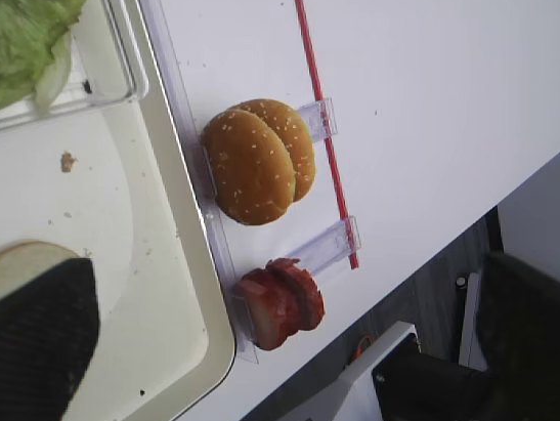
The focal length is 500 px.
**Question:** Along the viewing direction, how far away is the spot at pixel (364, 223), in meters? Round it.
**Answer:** 0.55 m

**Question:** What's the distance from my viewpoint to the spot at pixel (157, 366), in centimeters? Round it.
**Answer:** 39 cm

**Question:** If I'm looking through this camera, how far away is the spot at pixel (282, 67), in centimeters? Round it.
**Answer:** 46 cm

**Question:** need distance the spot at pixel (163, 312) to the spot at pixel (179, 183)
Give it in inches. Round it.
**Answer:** 4 in

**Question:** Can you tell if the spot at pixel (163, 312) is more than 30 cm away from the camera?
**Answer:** yes

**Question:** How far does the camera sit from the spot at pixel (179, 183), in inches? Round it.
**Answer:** 15 in

